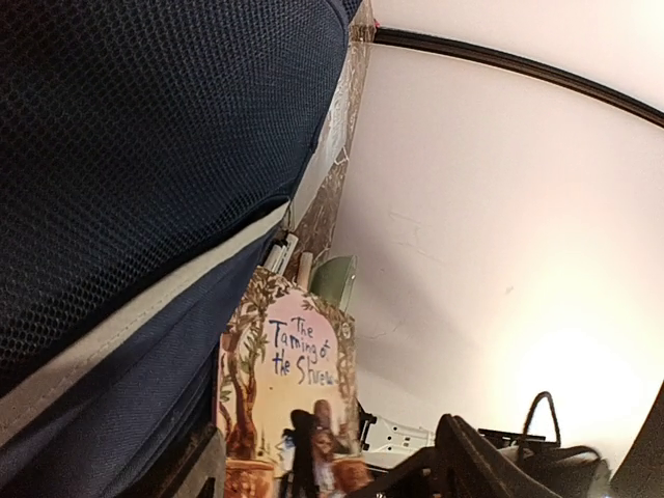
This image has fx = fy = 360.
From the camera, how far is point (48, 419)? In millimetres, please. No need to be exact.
About 61 mm.
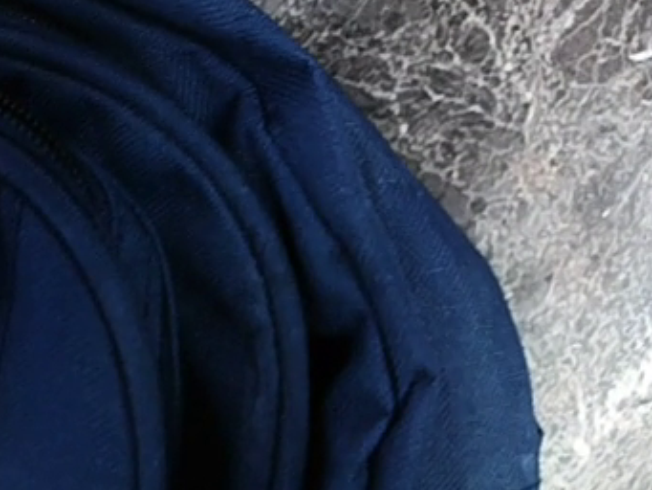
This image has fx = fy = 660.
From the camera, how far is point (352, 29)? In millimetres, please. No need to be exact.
About 133 mm.
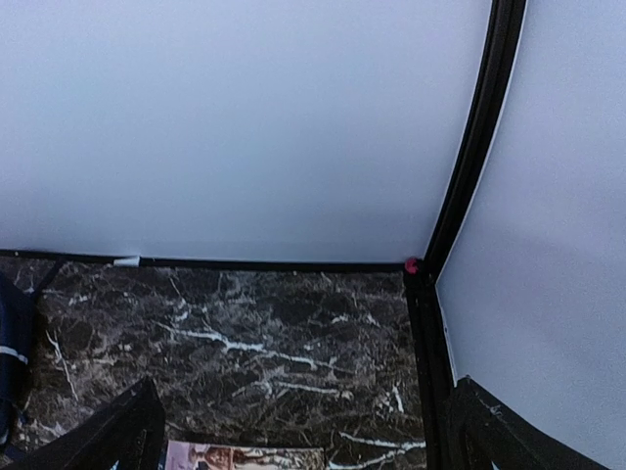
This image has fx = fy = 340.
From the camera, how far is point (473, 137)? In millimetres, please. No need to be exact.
About 403 mm.
